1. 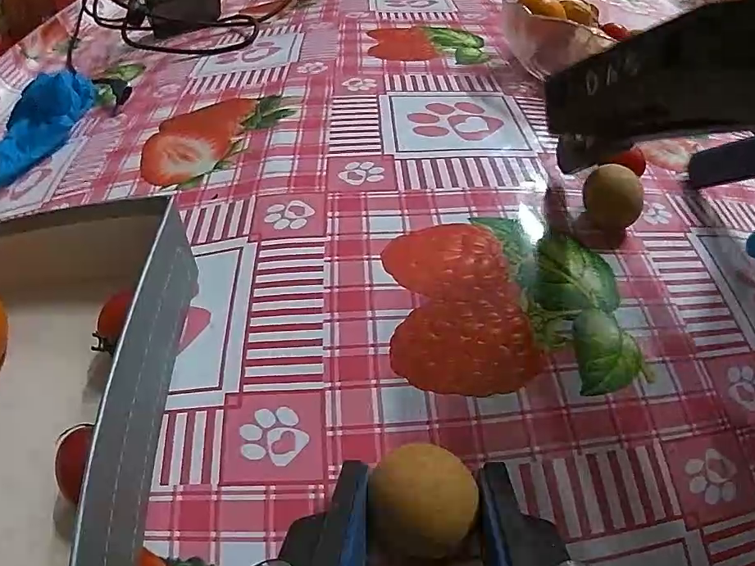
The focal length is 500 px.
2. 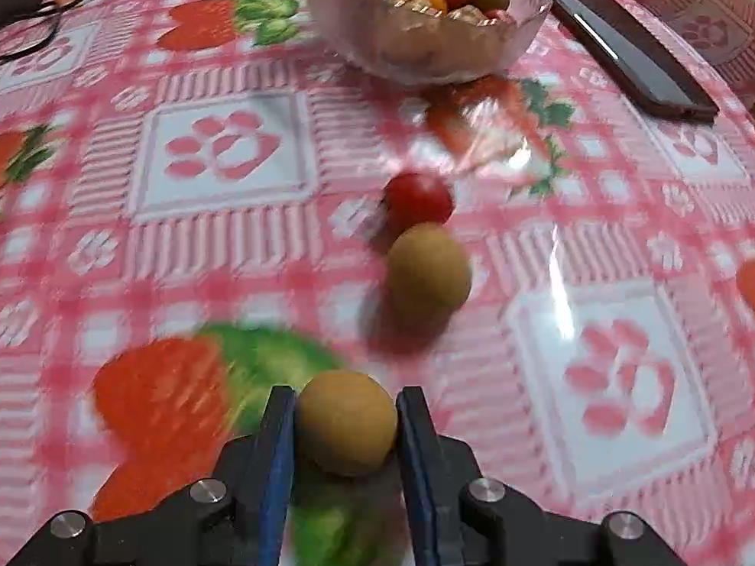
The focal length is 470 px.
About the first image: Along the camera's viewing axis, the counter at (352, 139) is 22 centimeters out.
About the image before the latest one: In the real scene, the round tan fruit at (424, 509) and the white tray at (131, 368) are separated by 8 centimeters, point to point.
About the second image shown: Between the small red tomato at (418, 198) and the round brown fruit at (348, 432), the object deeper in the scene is the small red tomato.
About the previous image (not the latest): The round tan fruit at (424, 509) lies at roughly 10 centimeters from the camera.
